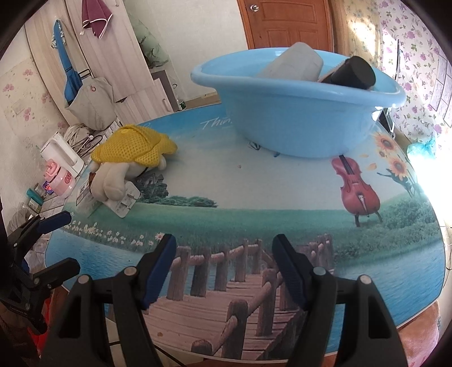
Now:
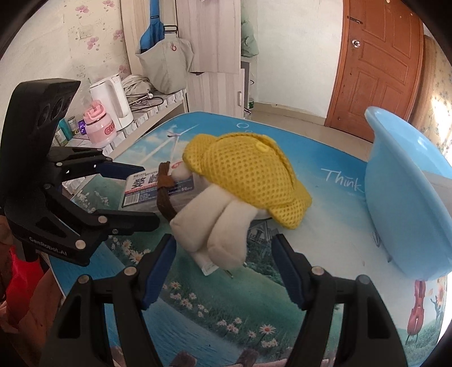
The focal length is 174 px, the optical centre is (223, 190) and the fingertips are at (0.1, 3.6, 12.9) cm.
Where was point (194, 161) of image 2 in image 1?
[96, 157]
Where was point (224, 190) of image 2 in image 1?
[110, 162]
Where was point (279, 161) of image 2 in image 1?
[135, 133]
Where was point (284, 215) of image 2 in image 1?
[143, 159]
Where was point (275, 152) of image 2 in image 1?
[133, 129]
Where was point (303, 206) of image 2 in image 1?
[158, 149]
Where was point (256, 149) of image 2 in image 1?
[121, 134]
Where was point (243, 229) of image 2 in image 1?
[118, 174]
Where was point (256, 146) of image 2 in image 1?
[121, 133]
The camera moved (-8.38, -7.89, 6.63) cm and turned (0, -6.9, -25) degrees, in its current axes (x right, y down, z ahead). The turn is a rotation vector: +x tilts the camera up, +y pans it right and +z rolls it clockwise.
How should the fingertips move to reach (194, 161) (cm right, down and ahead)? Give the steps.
In image 1: (96, 157)
Lens distortion: too large to triangulate
Estimated depth ~ 12.0 cm
Right of the camera = (x - centre x) * depth / focal length = (194 - 223) * 12.0 / 174 = -2.0 cm
Down from the camera = (y - centre y) * depth / focal length = (161 - 190) * 12.0 / 174 = -2.0 cm
From the fingertips = (right, down, depth) - fingertips = (-2.0, -2.0, 12.0) - (0.1, 3.6, 12.9) = (-2.1, -5.6, -0.9) cm
Between the fingers? no
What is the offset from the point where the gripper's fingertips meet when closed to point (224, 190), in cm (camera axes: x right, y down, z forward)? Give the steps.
In image 1: (110, 162)
Lens distortion: too large to triangulate
Estimated depth ~ 11.0 cm
Right of the camera = (x - centre x) * depth / focal length = (224 - 223) * 11.0 / 174 = 0.1 cm
Down from the camera = (y - centre y) * depth / focal length = (190 - 190) * 11.0 / 174 = 0.0 cm
From the fingertips = (right, down, depth) - fingertips = (0.1, 0.0, 11.0) - (0.1, 3.6, 12.9) = (0.0, -3.6, -1.9) cm
Between the fingers? no
